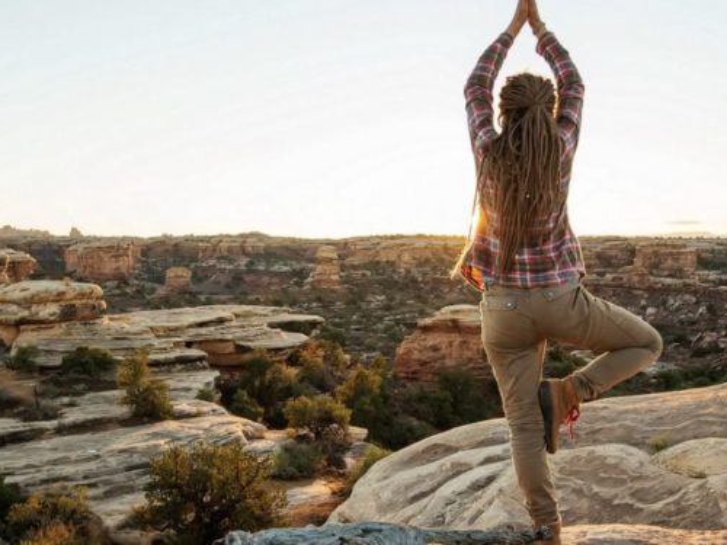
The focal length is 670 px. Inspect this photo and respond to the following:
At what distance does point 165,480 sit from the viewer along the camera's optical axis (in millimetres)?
9295

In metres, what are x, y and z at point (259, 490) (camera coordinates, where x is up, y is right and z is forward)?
(-3.02, -1.44, 9.34)

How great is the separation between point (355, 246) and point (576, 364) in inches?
1699

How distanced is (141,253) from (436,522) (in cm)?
6856

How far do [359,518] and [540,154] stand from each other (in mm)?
4261

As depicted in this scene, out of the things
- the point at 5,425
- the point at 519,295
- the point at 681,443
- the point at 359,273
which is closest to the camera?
the point at 519,295

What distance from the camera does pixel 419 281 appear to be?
52.0m

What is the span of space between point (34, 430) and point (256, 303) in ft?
89.3

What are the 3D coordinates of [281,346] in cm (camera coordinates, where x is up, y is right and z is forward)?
(-257, -284, 2334)

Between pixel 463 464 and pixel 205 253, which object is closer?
pixel 463 464

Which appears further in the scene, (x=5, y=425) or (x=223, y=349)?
(x=223, y=349)

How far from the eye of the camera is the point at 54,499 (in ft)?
35.3

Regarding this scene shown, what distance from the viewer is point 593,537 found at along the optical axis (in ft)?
10.6

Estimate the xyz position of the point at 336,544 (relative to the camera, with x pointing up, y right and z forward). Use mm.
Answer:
(-990, -97, 2448)

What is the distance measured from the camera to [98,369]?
18.5 m

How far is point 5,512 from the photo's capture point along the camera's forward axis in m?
10.7

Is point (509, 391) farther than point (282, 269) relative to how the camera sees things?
No

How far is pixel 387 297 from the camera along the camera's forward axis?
46.1 meters

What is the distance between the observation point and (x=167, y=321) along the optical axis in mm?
23939

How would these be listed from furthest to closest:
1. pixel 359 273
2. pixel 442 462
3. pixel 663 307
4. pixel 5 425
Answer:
pixel 359 273
pixel 663 307
pixel 5 425
pixel 442 462

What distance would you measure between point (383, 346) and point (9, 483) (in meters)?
21.8

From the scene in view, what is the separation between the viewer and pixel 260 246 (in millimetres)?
70905

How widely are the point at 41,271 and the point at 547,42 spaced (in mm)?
57420
